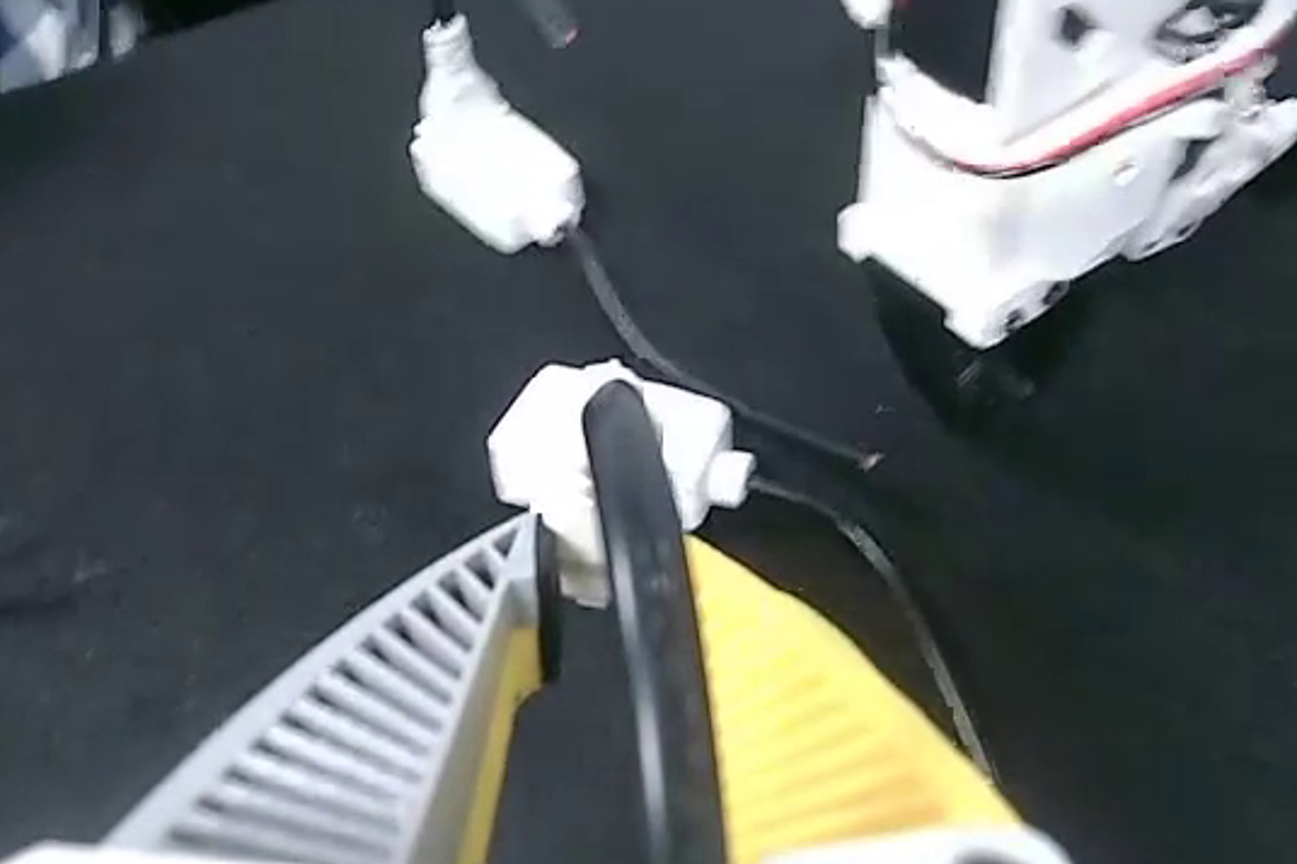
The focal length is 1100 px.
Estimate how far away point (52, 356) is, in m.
0.31
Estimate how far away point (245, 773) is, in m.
0.08
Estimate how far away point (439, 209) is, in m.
0.34
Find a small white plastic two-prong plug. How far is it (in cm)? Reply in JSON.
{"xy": [485, 163], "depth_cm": 32.1}
